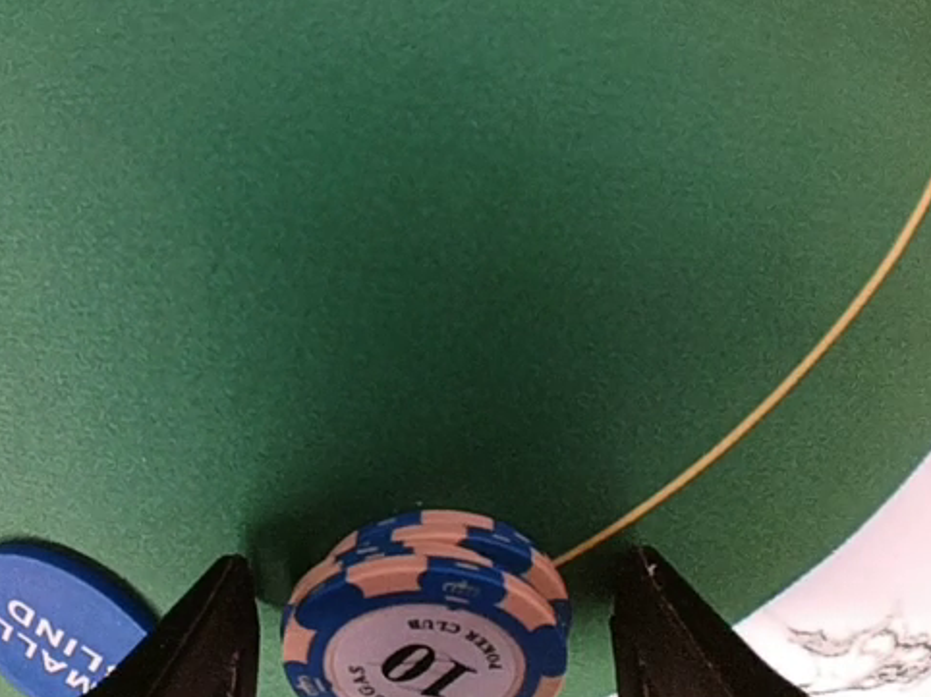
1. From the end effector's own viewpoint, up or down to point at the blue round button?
Shift down, then it points at the blue round button.
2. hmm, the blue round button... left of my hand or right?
Left, I think.
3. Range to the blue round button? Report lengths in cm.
Depth: 9.6 cm.
